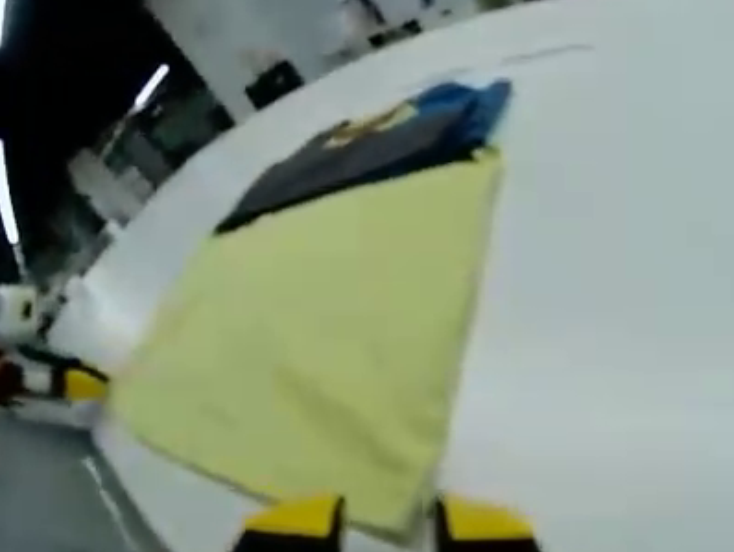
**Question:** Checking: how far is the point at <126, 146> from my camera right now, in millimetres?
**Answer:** 4520 millimetres

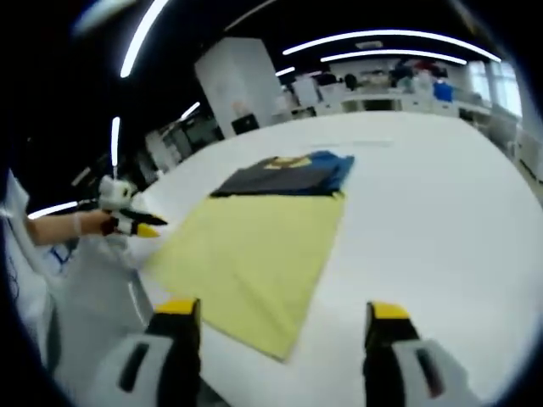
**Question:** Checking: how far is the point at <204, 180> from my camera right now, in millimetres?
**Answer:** 632 millimetres

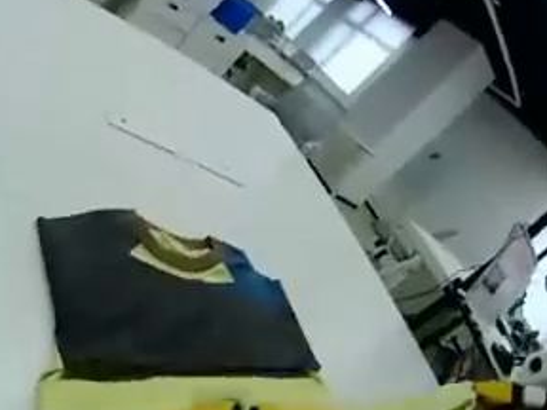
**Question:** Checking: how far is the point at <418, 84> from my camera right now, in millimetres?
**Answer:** 4337 millimetres

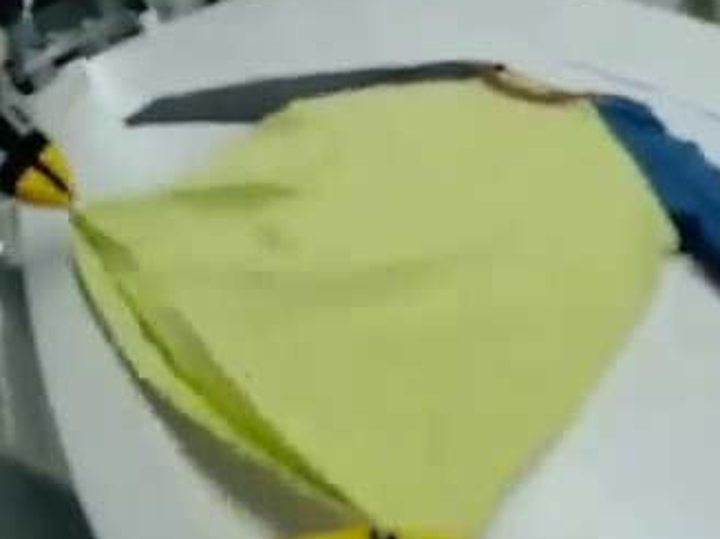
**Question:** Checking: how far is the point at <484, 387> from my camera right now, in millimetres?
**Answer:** 170 millimetres

